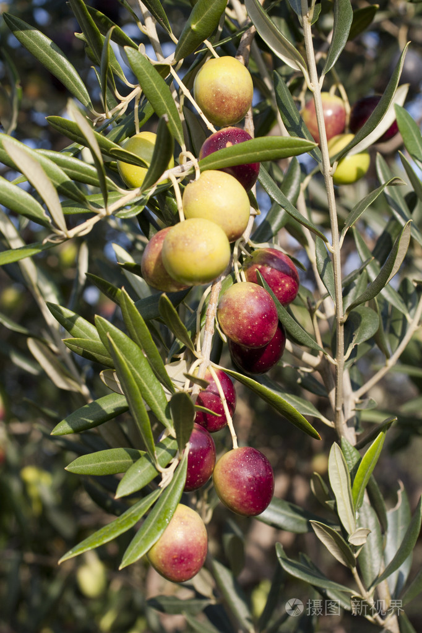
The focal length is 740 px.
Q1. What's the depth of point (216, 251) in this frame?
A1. The depth is 19.9 centimeters.

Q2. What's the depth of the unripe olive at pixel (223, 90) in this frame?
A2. The depth is 23.7 centimeters.

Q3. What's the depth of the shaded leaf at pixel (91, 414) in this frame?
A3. The depth is 23.8 centimeters.

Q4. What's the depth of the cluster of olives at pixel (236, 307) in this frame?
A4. The depth is 23.0 centimeters.

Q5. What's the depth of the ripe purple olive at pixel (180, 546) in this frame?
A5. The depth is 21.7 centimeters.

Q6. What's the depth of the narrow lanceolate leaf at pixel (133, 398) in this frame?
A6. The depth is 21.0 centimeters.

